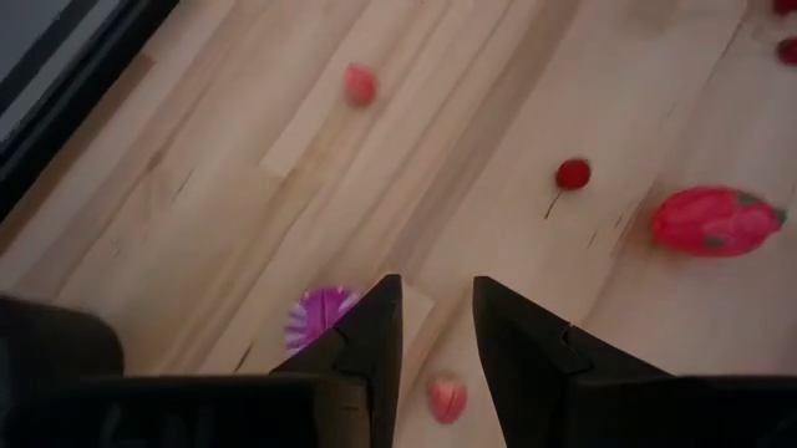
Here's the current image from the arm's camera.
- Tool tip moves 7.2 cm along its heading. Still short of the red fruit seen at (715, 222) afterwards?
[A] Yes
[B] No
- A
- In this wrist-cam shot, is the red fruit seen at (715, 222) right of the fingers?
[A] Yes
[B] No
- A
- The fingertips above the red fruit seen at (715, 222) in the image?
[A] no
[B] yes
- A
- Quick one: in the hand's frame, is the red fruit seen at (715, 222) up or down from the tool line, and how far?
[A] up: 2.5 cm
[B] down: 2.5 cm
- B
